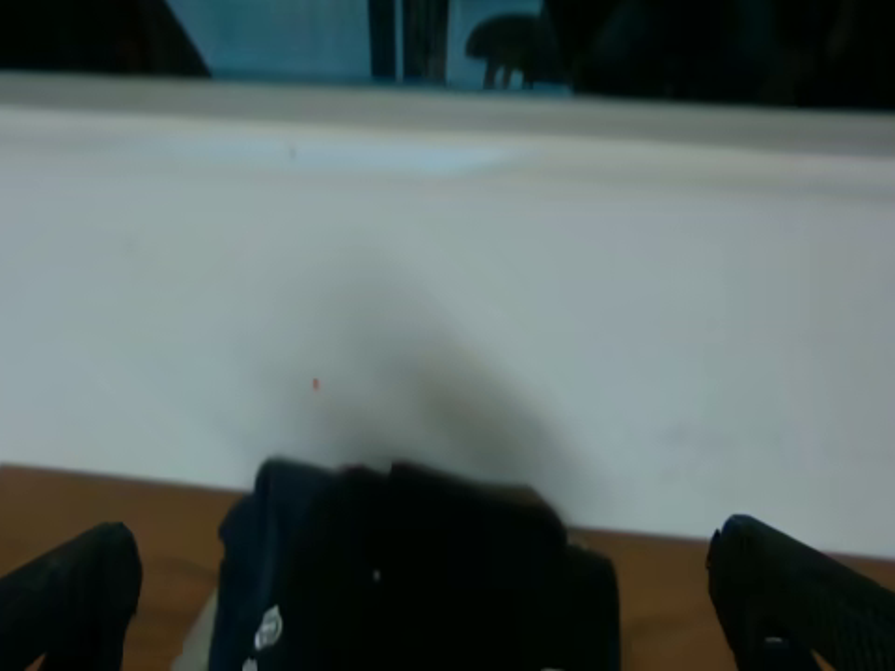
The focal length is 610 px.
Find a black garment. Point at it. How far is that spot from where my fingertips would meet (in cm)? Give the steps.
Where the fingertips would meet: at (419, 550), depth ≈ 9.5 cm
Black garment: at (435, 578), depth ≈ 39.7 cm
Forward = object depth - fingertip depth = 39.7 - 9.5 = 30.2 cm
Right of the fingertips ≈ 0.7 cm
Down from the fingertips ≈ 12.5 cm
Total distance = √(forward² + right² + down²) = √(30.2² + 0.7² + 12.5²) = 32.7 cm
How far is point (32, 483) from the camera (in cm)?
60.1
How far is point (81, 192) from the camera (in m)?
0.38
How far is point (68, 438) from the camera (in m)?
0.57
